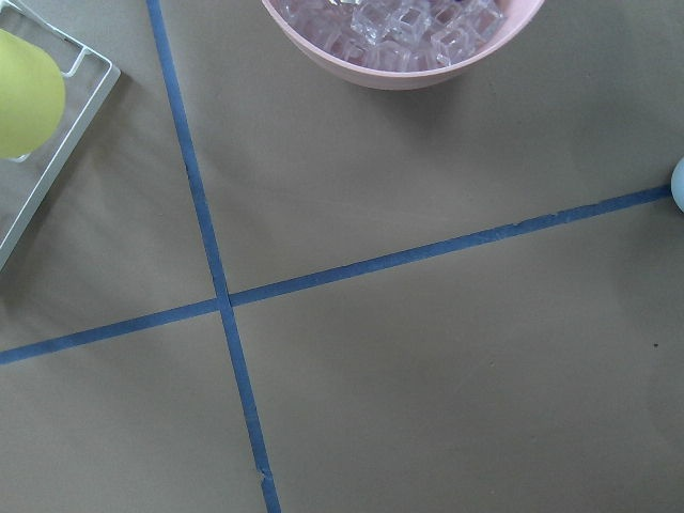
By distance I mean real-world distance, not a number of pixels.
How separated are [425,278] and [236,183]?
0.163 metres

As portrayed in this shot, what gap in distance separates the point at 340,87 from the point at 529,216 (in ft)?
0.583

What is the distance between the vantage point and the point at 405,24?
1.140 ft

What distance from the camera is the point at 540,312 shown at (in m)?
0.381

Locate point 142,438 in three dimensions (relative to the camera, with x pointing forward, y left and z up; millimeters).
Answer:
(377, 152, -136)

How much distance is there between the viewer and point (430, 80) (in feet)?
1.021

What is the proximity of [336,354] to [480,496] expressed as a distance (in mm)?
153

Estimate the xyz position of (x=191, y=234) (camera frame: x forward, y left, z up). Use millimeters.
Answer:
(383, 116, 19)

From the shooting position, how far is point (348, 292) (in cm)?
38.2

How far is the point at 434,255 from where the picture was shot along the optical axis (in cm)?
38.3

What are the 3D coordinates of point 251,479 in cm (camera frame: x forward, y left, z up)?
(37.6, 6.9, -16.6)

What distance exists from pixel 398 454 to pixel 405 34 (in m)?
0.307

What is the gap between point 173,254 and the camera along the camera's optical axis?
0.382 meters

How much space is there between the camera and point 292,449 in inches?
14.83

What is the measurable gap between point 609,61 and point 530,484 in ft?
1.093

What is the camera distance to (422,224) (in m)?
0.384

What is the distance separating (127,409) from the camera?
0.378m

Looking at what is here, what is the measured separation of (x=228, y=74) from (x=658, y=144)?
0.340 meters
